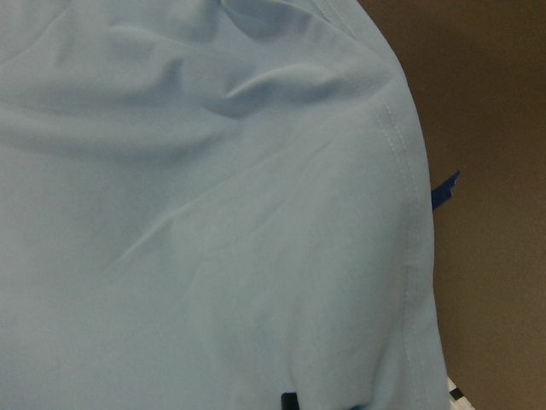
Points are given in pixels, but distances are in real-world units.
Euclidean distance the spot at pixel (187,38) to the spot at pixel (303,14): 8 cm.
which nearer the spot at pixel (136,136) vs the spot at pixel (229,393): The spot at pixel (229,393).
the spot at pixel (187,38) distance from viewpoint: 26 cm.
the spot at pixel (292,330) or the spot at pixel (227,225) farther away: The spot at pixel (227,225).
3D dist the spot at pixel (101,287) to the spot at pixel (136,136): 10 cm.
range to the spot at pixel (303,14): 24 cm.
